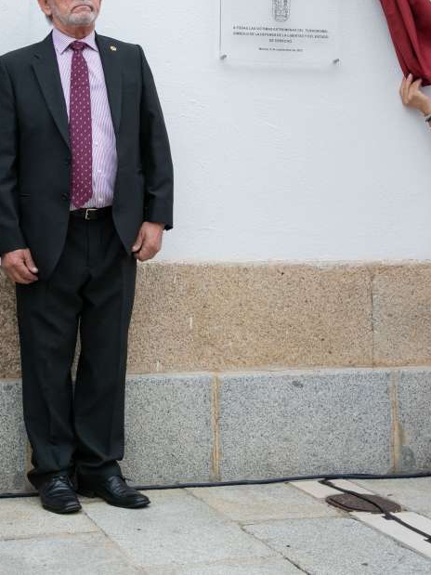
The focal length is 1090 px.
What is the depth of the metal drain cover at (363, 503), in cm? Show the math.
Opposite edges: (325, 499), (402, 508)
Actual span ~ 29.6 cm
Apparent span = sqrt((402 - 325)**2 + (508 - 499)**2) = 78 px
Distance = focal length * actual span / apparent span = 1090 * 29.6 / 78 = 413.6 cm
